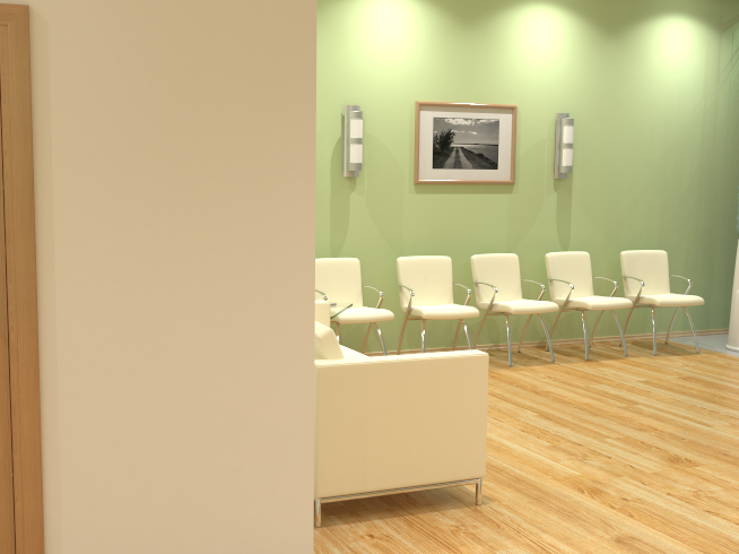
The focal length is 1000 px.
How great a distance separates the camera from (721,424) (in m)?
6.46

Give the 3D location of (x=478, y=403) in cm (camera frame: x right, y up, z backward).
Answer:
(51, -59, -473)

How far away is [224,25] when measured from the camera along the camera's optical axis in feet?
11.9

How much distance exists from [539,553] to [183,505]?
152cm

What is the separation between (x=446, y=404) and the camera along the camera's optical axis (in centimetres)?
466

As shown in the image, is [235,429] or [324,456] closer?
[235,429]

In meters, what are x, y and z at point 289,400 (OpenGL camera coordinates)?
(-0.31, -0.48, -3.87)

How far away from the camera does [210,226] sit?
367cm

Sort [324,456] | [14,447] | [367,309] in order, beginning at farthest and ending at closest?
[367,309] → [324,456] → [14,447]

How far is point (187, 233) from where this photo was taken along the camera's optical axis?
363 centimetres

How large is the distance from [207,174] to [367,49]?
4902 millimetres

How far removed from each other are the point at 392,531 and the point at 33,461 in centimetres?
167

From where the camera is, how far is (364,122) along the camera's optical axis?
27.3 ft

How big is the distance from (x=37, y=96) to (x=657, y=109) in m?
7.34

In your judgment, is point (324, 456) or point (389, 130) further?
point (389, 130)

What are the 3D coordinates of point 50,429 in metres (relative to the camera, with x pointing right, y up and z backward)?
(-1.13, -0.54, -3.50)

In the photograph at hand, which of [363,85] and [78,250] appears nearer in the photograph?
[78,250]

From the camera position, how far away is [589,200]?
9.34 m

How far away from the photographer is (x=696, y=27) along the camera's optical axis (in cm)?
966

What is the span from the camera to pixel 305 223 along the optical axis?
382 centimetres

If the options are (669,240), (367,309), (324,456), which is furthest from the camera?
(669,240)

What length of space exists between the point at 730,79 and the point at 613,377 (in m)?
3.69

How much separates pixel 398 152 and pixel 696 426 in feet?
11.2
